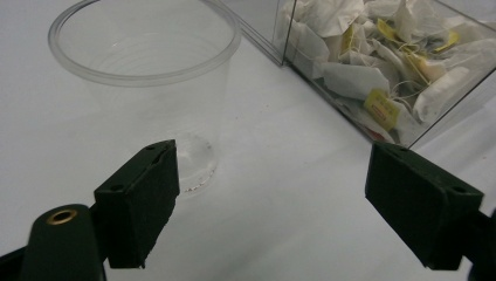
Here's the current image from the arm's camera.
- the tea bag @ [353, 88] - width (meters): 0.025
- further back: the box or the cup: box
